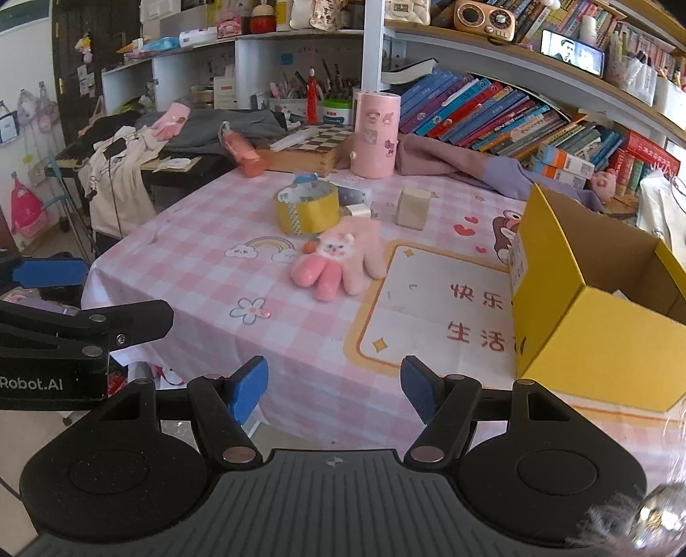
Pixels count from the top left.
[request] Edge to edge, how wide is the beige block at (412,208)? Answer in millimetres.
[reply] 43 millimetres wide.
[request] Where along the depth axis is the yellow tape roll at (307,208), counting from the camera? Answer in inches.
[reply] 14.8 inches, roughly.
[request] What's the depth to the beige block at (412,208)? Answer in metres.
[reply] Approximately 0.421 metres.
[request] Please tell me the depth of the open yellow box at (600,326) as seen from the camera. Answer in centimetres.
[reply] About 17.9 centimetres from the camera.
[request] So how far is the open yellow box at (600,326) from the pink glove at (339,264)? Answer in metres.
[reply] I get 0.265 metres.
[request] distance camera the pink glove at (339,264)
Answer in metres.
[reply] Looks like 0.349 metres.
